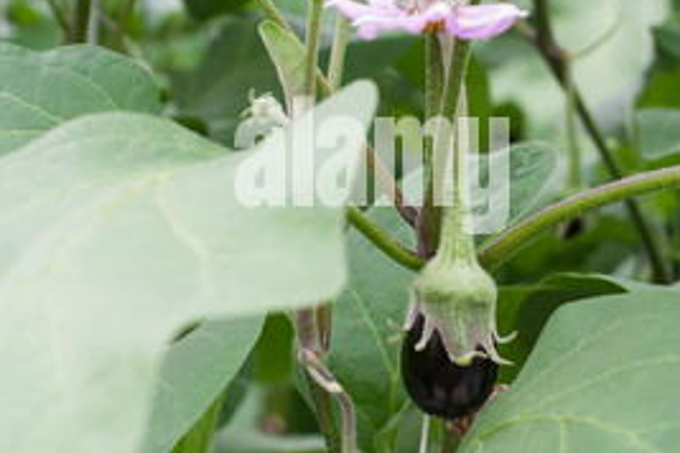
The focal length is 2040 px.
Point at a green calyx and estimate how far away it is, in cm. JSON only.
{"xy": [457, 296], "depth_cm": 45.1}
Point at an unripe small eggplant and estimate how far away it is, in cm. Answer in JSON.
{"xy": [444, 377], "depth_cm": 46.2}
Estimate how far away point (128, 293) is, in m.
0.36
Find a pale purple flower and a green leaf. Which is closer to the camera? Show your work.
Pale purple flower: at (424, 16), depth ≈ 42.2 cm
Green leaf: at (189, 390), depth ≈ 48.7 cm
Comparison: 42.2 < 48.7
Closer: pale purple flower
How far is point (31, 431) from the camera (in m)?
0.34
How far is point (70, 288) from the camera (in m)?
0.36
